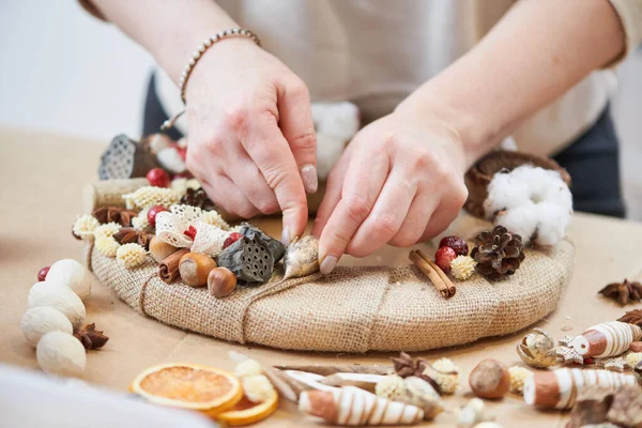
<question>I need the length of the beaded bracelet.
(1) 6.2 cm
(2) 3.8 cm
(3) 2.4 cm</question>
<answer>(1)</answer>
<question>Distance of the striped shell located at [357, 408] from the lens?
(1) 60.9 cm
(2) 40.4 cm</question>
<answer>(1)</answer>
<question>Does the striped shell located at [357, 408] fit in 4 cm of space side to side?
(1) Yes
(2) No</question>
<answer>(1)</answer>
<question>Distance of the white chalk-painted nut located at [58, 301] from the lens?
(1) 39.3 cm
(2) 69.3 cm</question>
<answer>(2)</answer>
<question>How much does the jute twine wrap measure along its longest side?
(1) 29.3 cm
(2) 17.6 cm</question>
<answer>(1)</answer>
